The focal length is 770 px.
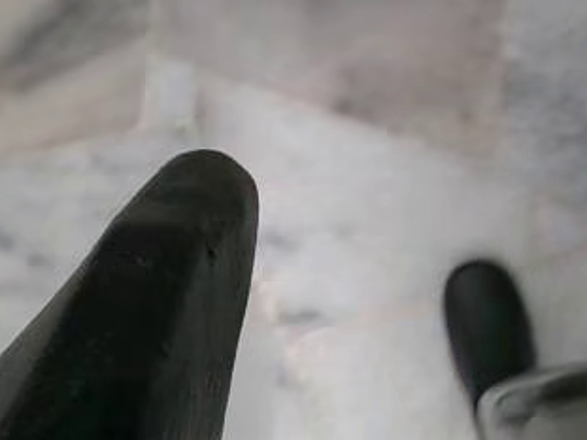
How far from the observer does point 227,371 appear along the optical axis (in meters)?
0.093

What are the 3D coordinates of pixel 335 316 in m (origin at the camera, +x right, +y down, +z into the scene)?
(0.037, 0.082, 0.661)

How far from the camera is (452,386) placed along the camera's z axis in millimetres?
646

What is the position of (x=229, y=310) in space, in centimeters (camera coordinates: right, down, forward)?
(-0.7, 1.0, 8.8)

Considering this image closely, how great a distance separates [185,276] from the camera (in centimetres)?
7.2

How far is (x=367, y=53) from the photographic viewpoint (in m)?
0.638

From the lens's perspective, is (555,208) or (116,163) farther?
(116,163)

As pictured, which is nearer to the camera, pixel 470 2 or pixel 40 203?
pixel 470 2

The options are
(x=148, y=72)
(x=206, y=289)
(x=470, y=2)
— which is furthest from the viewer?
(x=148, y=72)

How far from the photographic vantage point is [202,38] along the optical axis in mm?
667

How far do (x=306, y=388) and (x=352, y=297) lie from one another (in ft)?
0.285

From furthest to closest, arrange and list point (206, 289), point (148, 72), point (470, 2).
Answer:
point (148, 72) > point (470, 2) > point (206, 289)

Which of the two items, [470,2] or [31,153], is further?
[31,153]

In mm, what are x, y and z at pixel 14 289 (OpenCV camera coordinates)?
(-245, 60, 723)

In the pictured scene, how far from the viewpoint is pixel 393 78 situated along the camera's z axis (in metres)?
0.635

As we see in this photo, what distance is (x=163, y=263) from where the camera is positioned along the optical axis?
7.3 cm

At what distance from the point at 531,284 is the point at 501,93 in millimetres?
162

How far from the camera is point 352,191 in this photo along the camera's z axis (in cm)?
65.1

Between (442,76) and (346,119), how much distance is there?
0.090 meters

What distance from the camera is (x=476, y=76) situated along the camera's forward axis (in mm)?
621

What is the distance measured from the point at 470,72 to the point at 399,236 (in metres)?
0.151

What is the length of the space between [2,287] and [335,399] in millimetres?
313

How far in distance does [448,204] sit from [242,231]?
56.0cm
